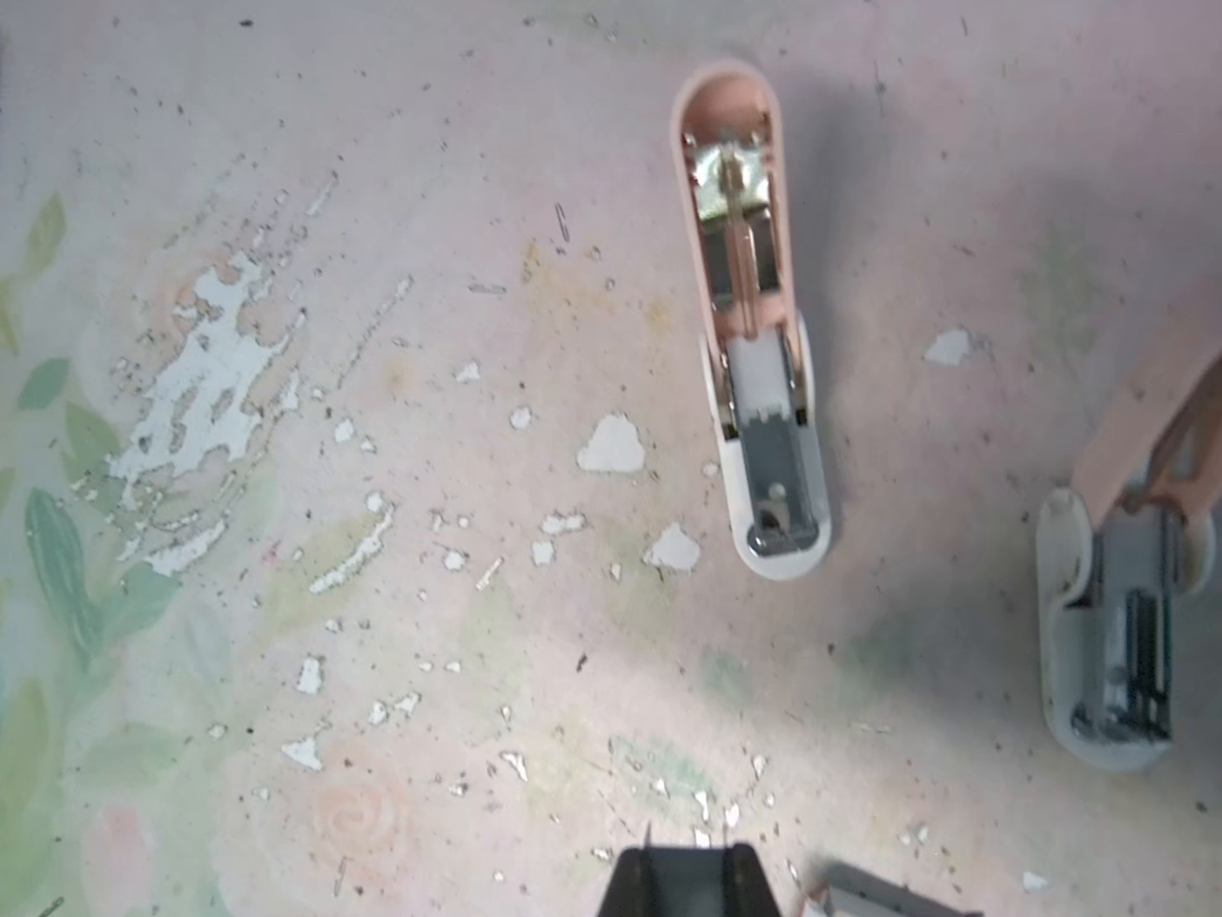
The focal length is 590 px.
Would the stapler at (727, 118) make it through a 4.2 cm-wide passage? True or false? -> True
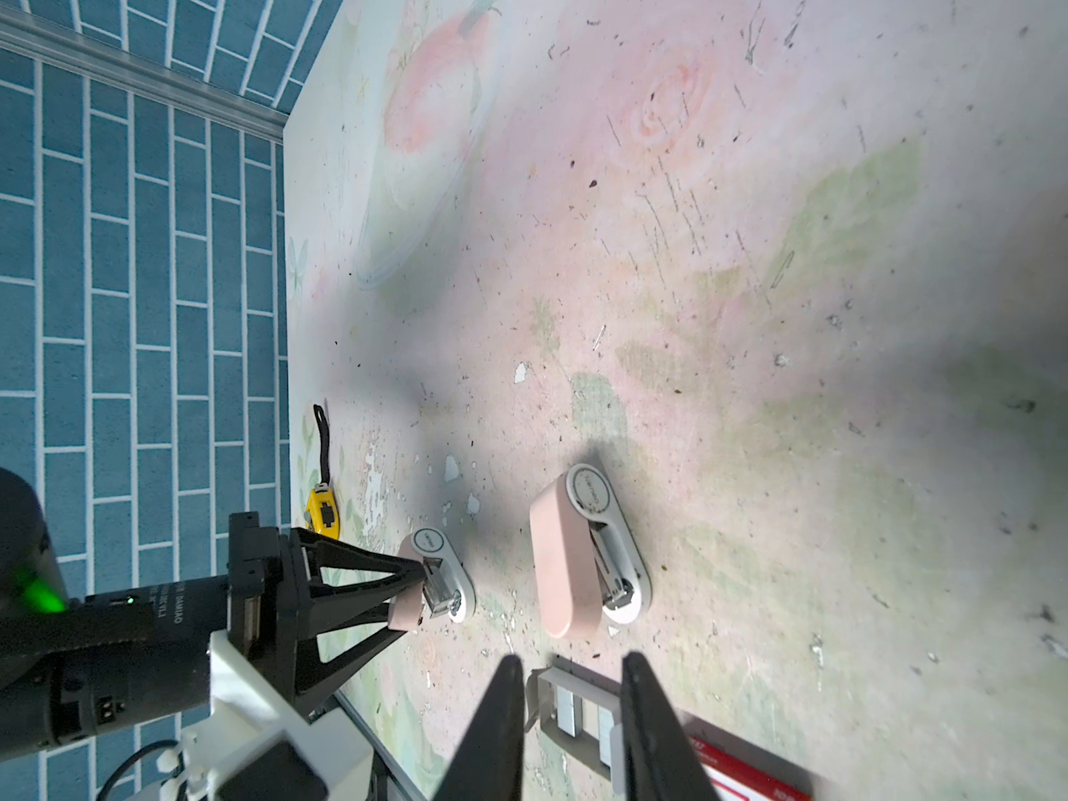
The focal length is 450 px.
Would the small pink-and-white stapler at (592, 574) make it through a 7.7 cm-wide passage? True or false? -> True
